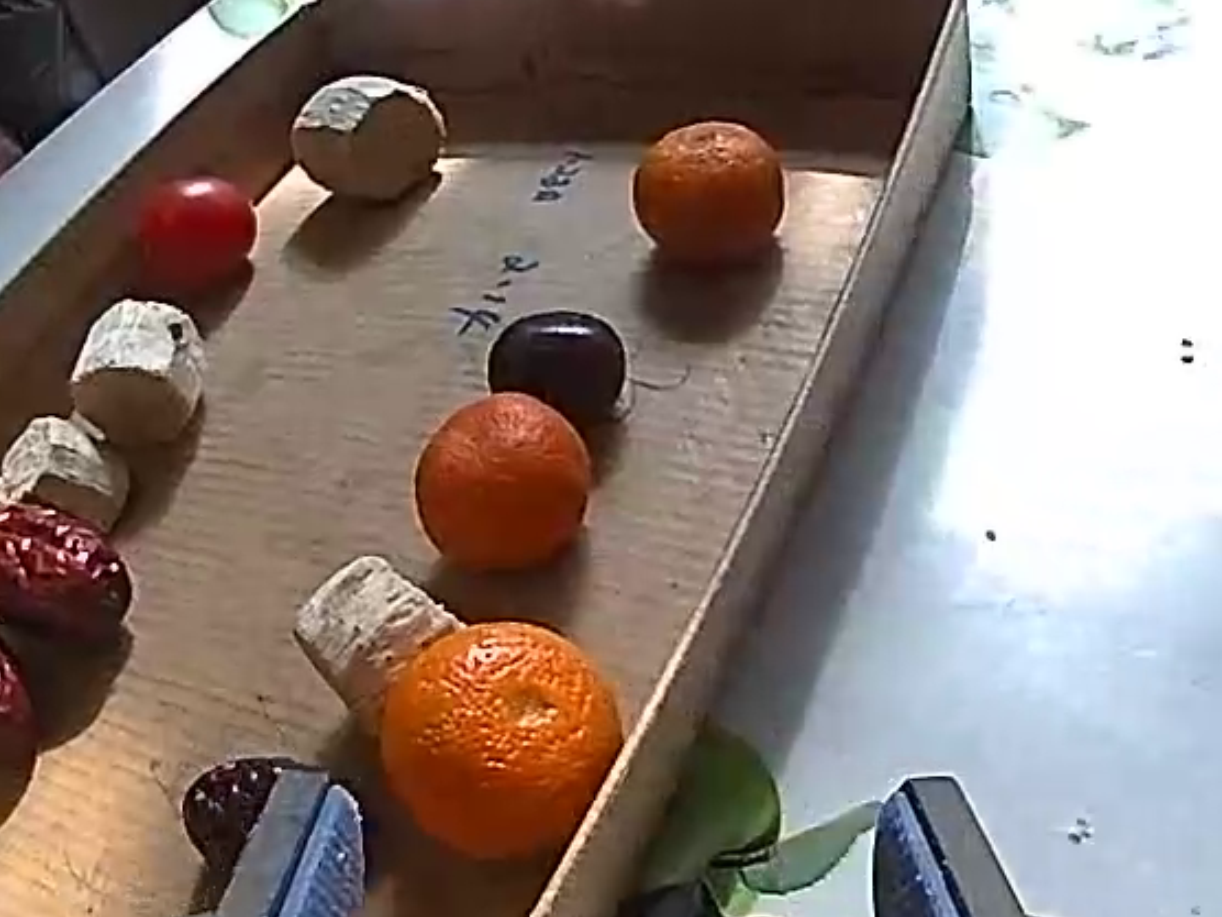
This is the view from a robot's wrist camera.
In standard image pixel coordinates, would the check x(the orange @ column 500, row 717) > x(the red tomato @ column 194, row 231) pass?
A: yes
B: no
A
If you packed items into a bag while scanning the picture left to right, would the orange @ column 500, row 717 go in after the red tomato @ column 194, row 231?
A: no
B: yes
B
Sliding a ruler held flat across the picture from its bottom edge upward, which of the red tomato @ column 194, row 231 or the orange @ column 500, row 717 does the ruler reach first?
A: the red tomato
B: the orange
B
